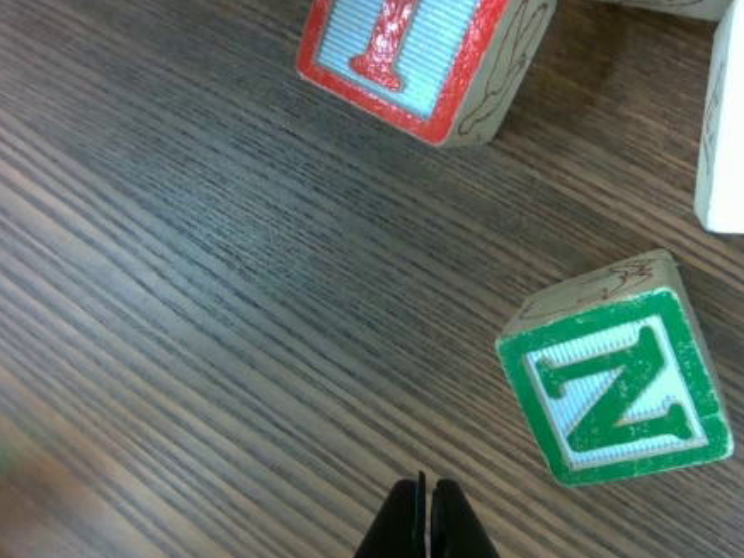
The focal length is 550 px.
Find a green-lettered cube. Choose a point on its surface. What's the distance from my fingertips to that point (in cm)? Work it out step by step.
Where the fingertips would meet: pixel (426, 505), depth ~ 9.5 cm
Green-lettered cube: pixel (600, 344), depth ~ 8.7 cm
Forward = object depth - fingertip depth = 8.7 - 9.5 = -0.8 cm
Right of the fingertips ~ 2.7 cm
Down from the fingertips ~ -2.8 cm
Total distance = sqrt(forward**2 + right**2 + down**2) = sqrt((-0.8)**2 + 2.7**2 + (-2.8)**2) = 4.0 cm
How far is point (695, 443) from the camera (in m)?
0.085
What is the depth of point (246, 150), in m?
0.135
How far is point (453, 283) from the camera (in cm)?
12.6
